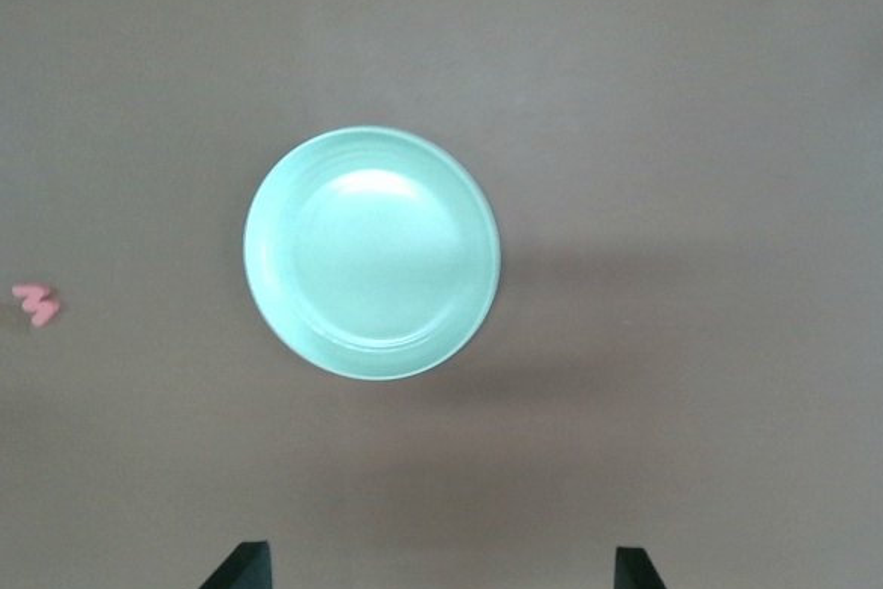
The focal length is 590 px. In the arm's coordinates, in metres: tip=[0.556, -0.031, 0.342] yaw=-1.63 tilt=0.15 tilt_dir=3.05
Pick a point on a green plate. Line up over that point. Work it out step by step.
Green plate: at (372, 252)
Spot straight below the gripper: (471, 316)
Offset right in the picture ~ -0.080 m
Offset up in the picture ~ 0.050 m
Picture right, in the arm's axes = (cos(yaw), sin(yaw)) = (cos(-1.63), sin(-1.63)) = (-0.059, -0.998)
Picture up, in the arm's axes = (-sin(yaw), cos(yaw)) = (0.998, -0.059)
Move = offset right * picture right + offset up * picture up = -0.080 * (-0.059, -0.998) + 0.050 * (0.998, -0.059) = (0.055, 0.077) m
Goal = tip + move = (0.556, -0.031) + (0.055, 0.077) = (0.611, 0.046) m
Distance to move = sqrt(0.055**2 + 0.077**2) = 0.095 m
Lined up already (within 0.02 m)? 0.095 >= 0.02, so no
